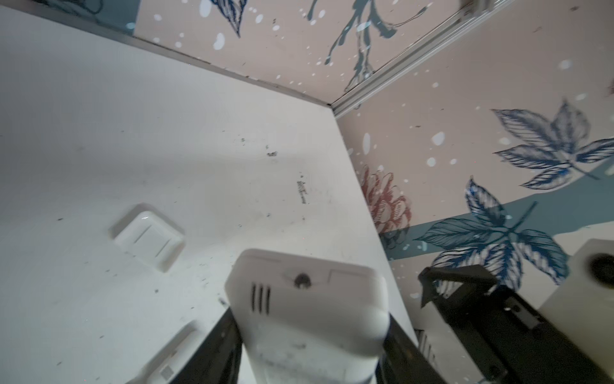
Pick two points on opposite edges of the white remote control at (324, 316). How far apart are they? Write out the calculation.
Actual size ≈ 5.0 cm
Edge pixels: (234, 316), (389, 316)
Size in pixels = 389 - 234 = 155 px
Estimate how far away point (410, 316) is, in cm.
69.6
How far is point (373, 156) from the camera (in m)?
0.706
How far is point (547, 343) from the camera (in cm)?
17.0
